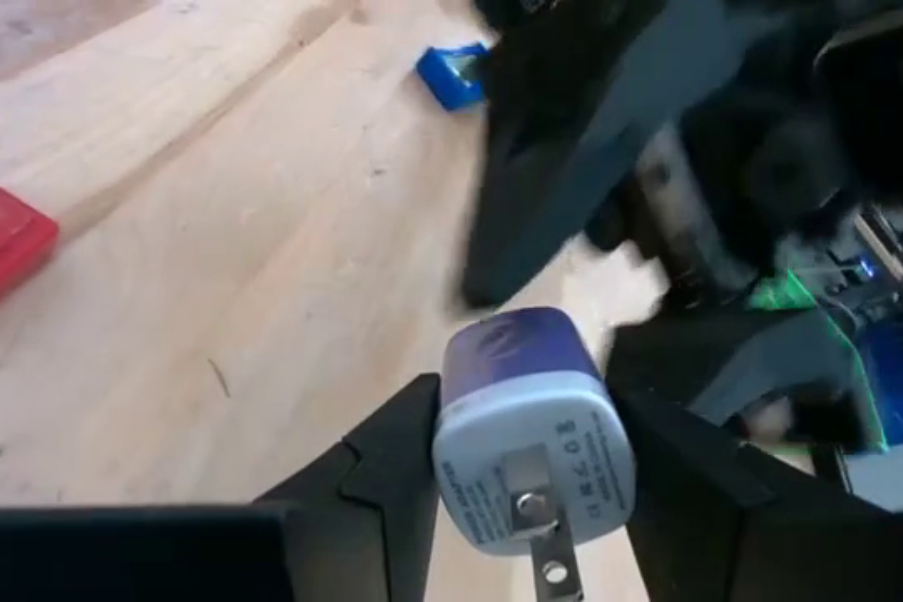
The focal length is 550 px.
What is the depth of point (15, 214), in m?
0.137
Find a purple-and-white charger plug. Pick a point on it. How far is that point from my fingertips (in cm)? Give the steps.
Where the fingertips would meet: pixel (523, 395), depth ≈ 10.9 cm
Purple-and-white charger plug: pixel (529, 438), depth ≈ 8.0 cm
Forward = object depth − fingertip depth = 8.0 − 10.9 = -2.9 cm
Right of the fingertips ≈ -0.2 cm
Down from the fingertips ≈ 0.2 cm
Total distance = √(forward² + right² + down²) = √((-2.9)² + (-0.2)² + 0.2²) = 2.9 cm
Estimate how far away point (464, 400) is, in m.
0.083
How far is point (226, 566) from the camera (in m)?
0.036
